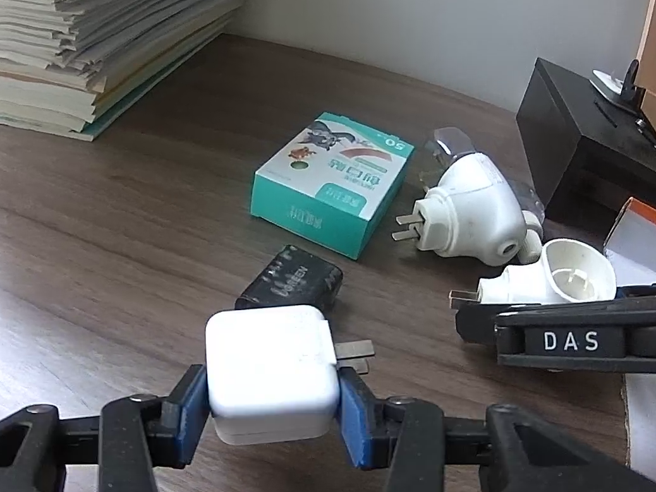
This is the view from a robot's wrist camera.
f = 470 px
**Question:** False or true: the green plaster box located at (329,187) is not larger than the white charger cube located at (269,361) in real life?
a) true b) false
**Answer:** b) false

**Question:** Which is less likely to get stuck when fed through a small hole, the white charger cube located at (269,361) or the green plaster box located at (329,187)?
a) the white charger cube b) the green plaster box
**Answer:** a) the white charger cube

